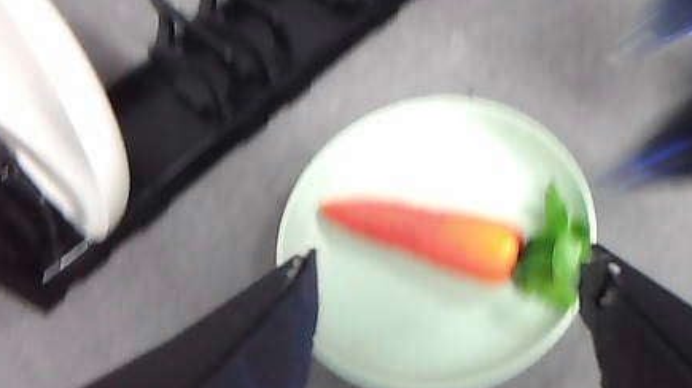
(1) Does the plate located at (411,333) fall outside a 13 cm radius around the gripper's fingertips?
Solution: Yes
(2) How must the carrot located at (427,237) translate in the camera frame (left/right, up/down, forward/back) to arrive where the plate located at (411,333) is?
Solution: Left: 0.9 cm, down: 5.7 cm and back: 0.5 cm
